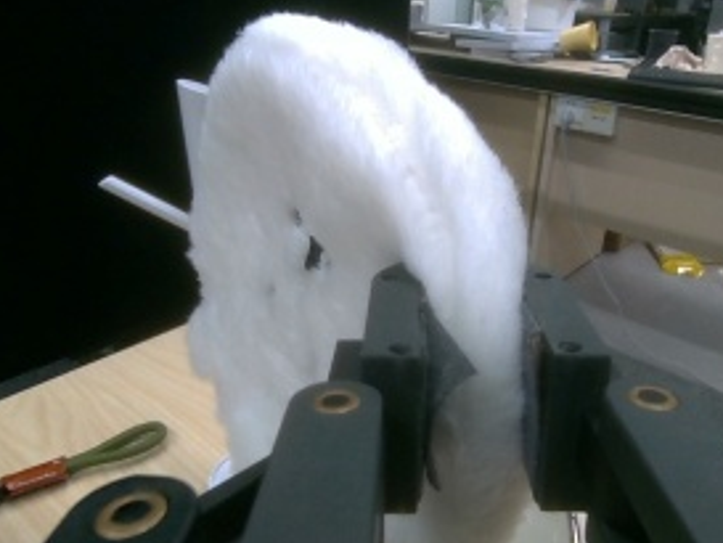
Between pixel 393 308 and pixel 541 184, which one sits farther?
pixel 541 184

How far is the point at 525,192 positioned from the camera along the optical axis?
1.745 meters

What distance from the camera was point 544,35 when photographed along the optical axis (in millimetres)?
1681

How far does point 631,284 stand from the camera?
2.000 meters

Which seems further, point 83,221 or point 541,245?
point 541,245

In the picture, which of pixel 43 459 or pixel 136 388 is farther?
pixel 136 388

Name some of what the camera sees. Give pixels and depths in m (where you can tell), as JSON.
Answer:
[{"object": "green-strapped keychain", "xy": [11, 483], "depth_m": 0.385}, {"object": "white fluffy keychain ball", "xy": [356, 192]}]

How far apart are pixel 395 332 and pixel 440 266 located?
1.7 cm

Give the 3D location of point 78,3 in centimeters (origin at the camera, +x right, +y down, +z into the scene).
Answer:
(-36.5, -34.7, 77.3)

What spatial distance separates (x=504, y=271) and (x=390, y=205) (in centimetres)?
2.2

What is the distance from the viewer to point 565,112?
156.5 centimetres

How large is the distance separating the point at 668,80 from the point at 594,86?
0.276 m

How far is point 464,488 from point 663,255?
235.1 cm

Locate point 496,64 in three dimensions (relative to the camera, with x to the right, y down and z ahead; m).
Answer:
(0.332, -0.505, 1.381)

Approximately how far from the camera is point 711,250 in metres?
1.401

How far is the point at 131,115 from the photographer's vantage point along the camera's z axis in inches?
34.28

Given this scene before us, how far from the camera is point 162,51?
34.62 inches

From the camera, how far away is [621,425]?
0.213ft
